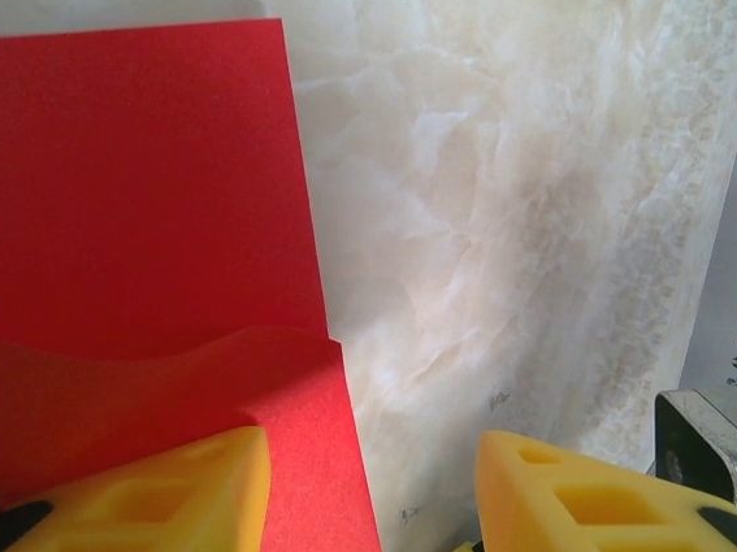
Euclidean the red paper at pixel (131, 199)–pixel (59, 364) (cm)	2.3
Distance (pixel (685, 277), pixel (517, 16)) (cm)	37.4
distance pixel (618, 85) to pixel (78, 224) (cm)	20.3
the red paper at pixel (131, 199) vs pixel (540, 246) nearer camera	red paper at pixel (131, 199)
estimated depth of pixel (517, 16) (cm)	13.2
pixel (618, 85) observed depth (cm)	19.9
